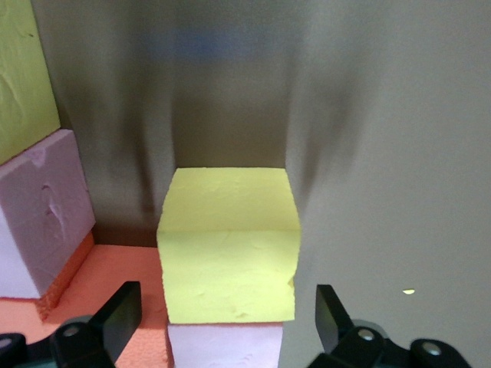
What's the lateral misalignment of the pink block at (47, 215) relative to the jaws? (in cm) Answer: left 8.6 centimeters
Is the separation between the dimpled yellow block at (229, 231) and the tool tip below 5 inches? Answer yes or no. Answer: yes
